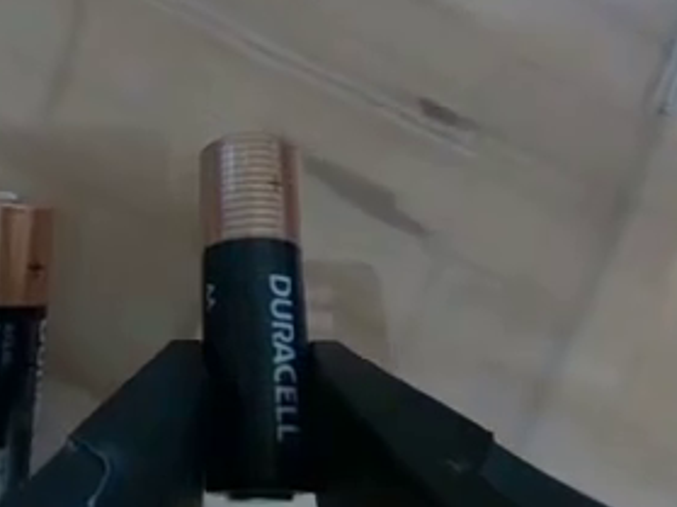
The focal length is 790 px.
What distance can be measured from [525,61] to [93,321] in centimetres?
8.8

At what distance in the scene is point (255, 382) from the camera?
99mm

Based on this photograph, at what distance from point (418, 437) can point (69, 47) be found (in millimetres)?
84

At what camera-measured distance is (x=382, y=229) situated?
0.463 ft

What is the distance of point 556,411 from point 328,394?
0.07 m

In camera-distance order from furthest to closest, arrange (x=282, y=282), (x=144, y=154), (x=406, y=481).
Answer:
(x=144, y=154) → (x=282, y=282) → (x=406, y=481)

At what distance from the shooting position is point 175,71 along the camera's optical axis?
0.13 metres

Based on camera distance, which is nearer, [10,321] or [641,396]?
[10,321]

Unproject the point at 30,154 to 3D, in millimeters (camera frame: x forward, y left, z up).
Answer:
(121, 50, 16)

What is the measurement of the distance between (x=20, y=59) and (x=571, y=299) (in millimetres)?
105

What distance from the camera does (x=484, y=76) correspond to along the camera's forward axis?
0.14 meters

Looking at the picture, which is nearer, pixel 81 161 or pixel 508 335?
pixel 81 161

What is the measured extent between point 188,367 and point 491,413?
0.238ft

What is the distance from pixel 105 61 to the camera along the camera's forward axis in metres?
0.12

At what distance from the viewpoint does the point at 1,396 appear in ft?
0.35

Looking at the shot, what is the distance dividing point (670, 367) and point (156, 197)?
0.328 ft

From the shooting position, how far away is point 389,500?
0.263 ft

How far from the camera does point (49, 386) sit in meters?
0.12

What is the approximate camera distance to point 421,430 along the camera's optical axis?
0.263ft

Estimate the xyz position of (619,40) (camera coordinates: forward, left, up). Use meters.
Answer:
(0.153, -0.049, 0.038)

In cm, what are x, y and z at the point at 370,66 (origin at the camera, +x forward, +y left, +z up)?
(13.9, -0.5, 3.2)

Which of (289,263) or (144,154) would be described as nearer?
(289,263)

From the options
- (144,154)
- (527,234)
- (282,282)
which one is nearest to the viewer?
(282,282)
